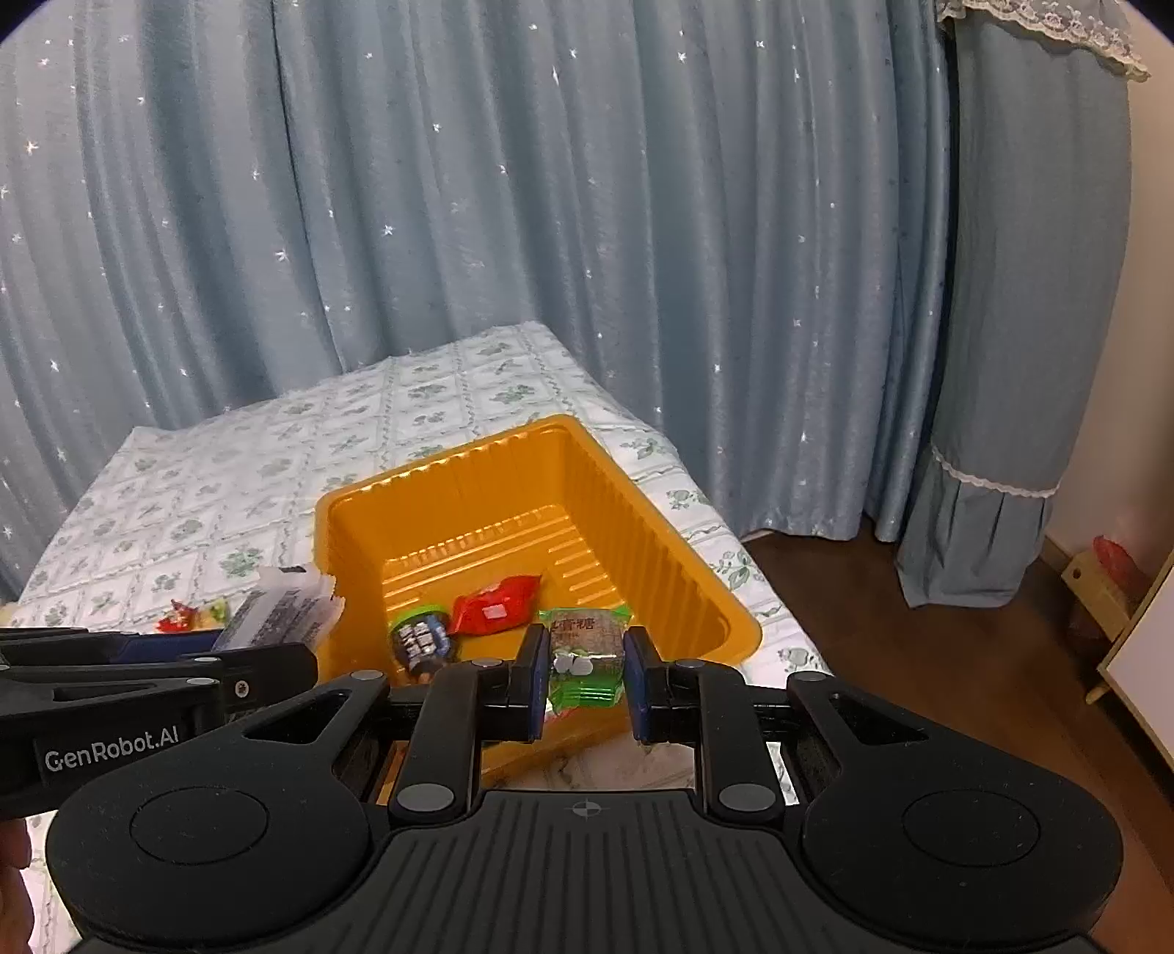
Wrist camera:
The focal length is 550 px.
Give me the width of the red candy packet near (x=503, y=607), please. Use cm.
3.0 cm

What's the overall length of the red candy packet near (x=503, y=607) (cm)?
5.6 cm

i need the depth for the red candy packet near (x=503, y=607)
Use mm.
337 mm

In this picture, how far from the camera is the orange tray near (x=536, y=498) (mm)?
452 mm

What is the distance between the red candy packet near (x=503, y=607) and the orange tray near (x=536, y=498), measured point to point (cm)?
13.5 cm

